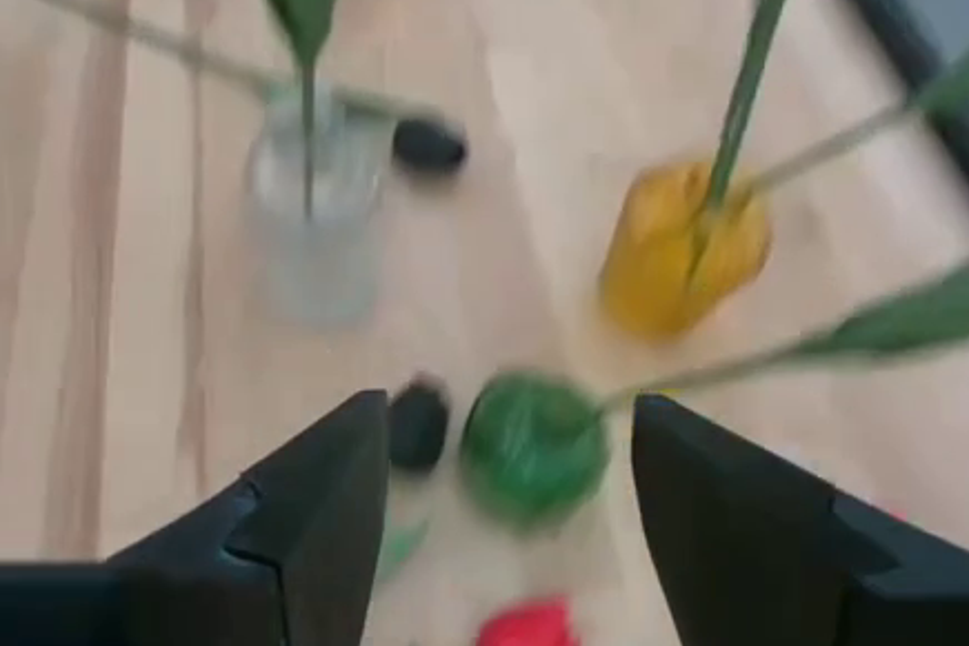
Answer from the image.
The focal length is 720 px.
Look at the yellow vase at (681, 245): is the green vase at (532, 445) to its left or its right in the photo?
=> Left.
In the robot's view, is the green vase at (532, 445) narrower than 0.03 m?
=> No.
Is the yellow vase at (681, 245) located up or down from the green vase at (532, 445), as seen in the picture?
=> Up.
